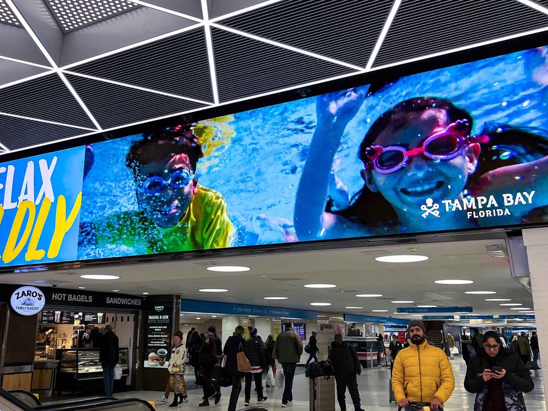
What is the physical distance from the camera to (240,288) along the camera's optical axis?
1242 centimetres

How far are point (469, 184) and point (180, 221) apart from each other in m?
3.34

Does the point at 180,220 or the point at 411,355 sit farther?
the point at 180,220

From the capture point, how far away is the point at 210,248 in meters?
5.96

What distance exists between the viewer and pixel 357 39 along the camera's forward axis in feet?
16.0

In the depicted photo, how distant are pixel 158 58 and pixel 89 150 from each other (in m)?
2.55

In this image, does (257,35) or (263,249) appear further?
(263,249)

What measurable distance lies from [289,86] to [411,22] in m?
1.58

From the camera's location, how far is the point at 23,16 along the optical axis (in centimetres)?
458

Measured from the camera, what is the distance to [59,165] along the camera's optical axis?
734cm

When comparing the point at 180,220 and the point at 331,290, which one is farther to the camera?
the point at 331,290

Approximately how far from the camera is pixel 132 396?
1281 centimetres

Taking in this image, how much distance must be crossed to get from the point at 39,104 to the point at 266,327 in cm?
2285

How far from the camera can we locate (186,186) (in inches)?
249

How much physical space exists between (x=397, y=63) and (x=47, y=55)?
3583 mm

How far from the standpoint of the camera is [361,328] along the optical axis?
120 feet

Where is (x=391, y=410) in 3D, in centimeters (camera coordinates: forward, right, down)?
(1017, 232, 408)

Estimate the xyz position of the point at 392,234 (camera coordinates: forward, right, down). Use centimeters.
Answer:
(494, 114, 28)

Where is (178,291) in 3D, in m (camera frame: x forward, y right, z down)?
(13.95, -2.67, 2.42)

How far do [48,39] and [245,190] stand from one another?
2.64 metres

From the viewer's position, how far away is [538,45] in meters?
4.80

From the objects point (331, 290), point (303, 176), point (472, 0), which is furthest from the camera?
point (331, 290)

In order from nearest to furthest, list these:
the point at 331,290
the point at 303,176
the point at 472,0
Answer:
the point at 472,0, the point at 303,176, the point at 331,290
